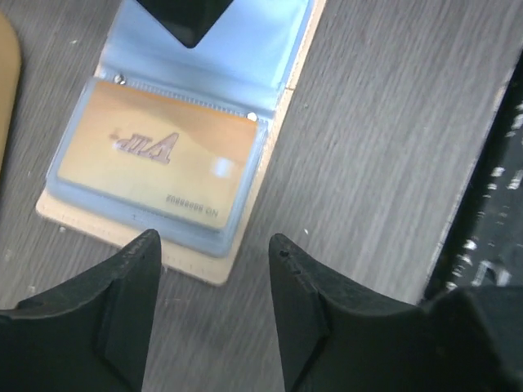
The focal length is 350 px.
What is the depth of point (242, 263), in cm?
17.0
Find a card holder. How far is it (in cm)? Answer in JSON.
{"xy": [194, 95], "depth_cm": 17.2}
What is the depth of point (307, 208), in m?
0.169
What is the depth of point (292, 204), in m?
0.170
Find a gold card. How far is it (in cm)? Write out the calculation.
Pixel: (158, 151)
Edges: (77, 124), (241, 178)
Apparent size = √((241 − 77)² + (178 − 124)²) = 173 px
True size ≈ 8.5 cm
Depth = focal length × true size ÷ apparent size = 350 × 8.5 ÷ 173 = 17.2 cm
